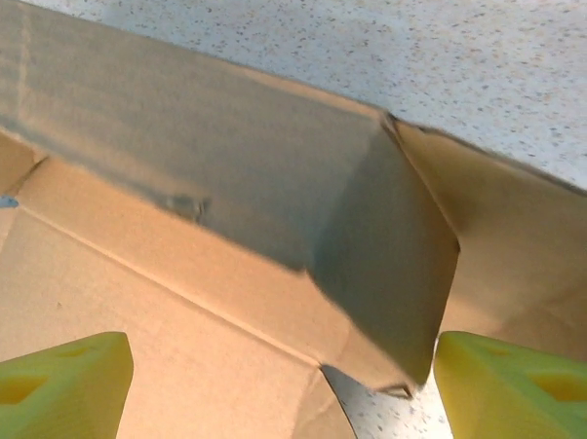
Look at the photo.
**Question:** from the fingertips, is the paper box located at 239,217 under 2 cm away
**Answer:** No

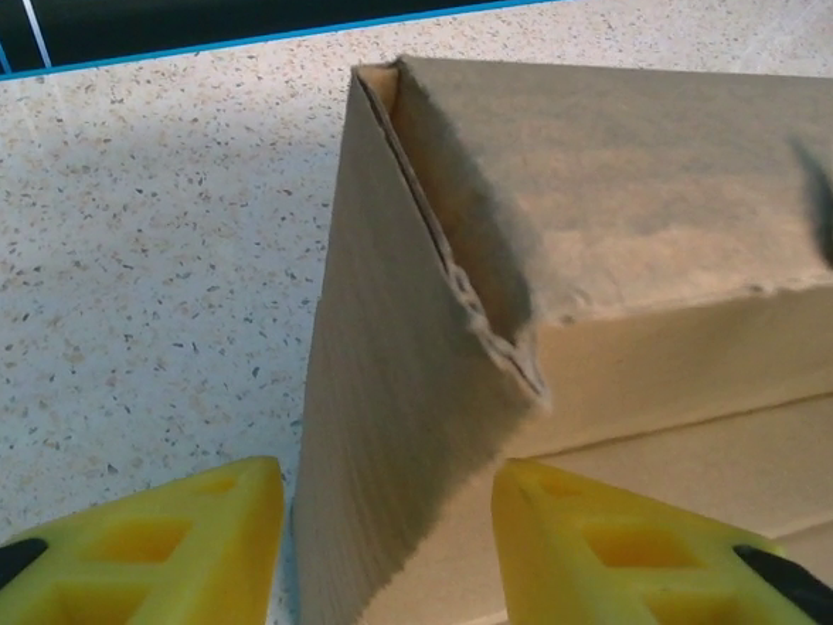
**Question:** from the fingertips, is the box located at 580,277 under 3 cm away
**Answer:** No

